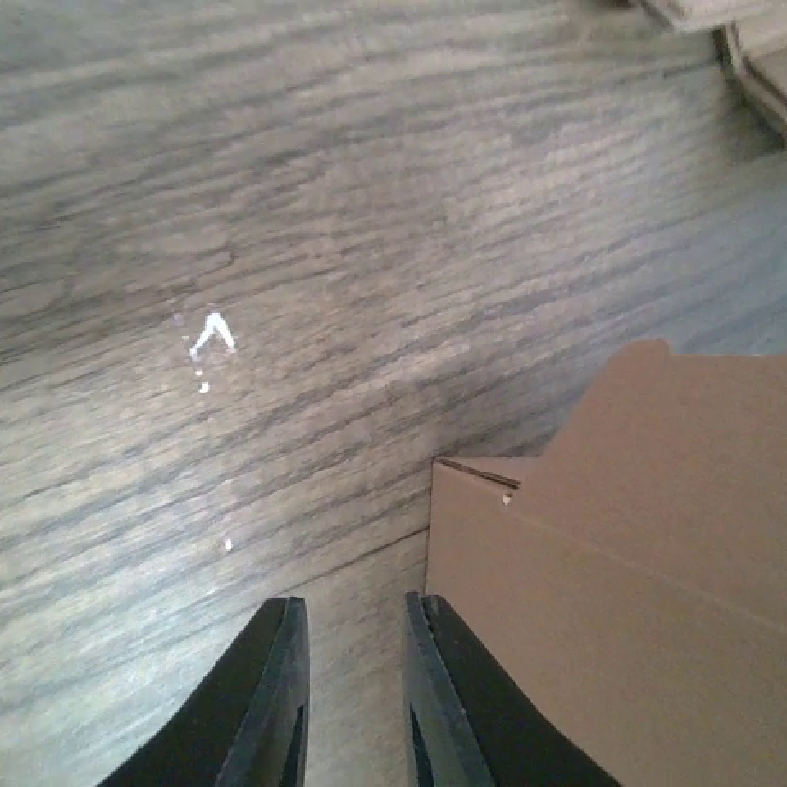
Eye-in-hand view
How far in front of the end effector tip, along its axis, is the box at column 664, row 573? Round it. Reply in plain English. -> Moving straight along its axis, the tool tip reaches the level of the box at column 664, row 573 after 2 cm.
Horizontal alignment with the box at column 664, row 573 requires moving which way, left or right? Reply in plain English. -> To reach the box at column 664, row 573, the hand has to go right.
